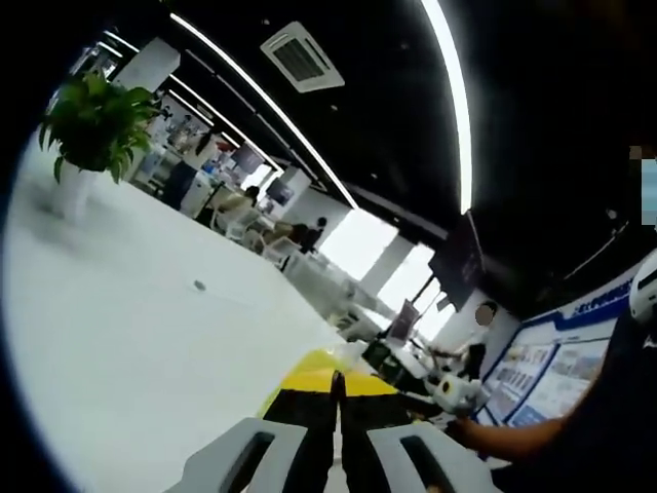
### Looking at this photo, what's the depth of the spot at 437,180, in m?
around 2.824 m

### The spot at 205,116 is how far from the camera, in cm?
around 393.2 cm

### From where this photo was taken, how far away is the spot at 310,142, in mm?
around 3766 mm

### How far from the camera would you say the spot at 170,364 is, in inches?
around 9.3 in

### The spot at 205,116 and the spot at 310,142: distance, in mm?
around 3363 mm

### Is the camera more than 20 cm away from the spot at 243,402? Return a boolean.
true

